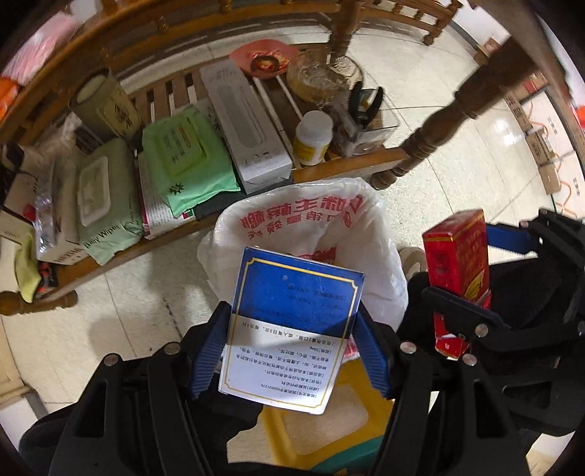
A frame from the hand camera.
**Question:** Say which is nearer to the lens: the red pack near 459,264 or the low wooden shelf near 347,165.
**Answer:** red pack

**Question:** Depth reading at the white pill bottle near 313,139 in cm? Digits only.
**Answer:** 26.3

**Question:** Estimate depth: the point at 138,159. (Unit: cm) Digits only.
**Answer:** 28.6

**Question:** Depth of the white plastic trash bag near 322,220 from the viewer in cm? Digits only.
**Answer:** 35.6

